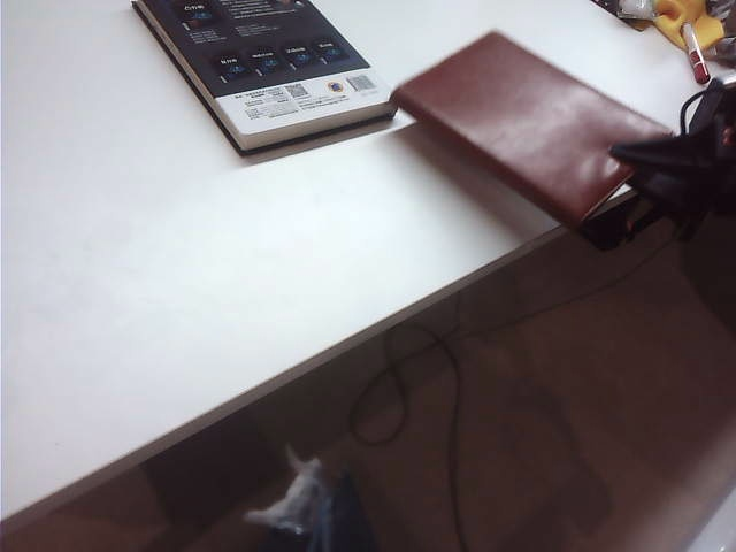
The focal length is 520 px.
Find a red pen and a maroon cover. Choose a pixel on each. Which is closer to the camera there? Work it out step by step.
Red pen: at (702, 74), depth: about 76.8 cm
Maroon cover: at (537, 125), depth: about 50.2 cm
Comparison: 50.2 < 76.8
Answer: maroon cover
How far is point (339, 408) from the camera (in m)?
1.15
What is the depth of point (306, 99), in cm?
49.3
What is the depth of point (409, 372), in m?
1.25
